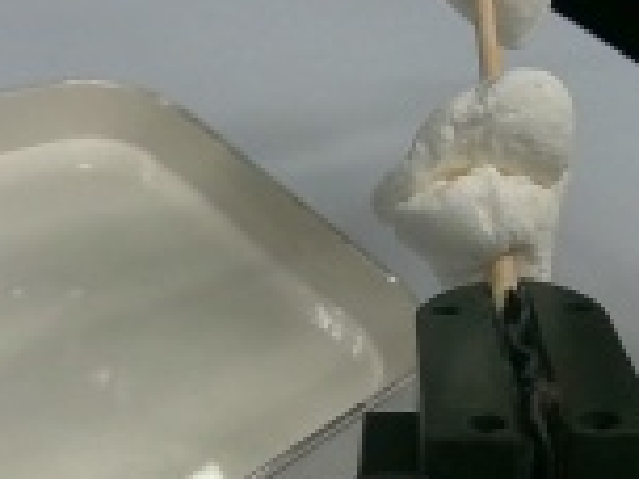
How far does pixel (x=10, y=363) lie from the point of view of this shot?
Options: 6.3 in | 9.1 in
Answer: 9.1 in
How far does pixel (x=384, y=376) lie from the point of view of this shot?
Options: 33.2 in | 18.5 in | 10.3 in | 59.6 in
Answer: 10.3 in
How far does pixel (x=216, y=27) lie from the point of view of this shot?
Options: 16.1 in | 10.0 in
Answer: 16.1 in
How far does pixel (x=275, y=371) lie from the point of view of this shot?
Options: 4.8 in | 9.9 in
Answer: 9.9 in
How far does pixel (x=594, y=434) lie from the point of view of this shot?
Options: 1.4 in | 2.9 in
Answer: 2.9 in
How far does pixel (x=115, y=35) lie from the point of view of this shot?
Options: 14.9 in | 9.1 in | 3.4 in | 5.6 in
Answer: 14.9 in
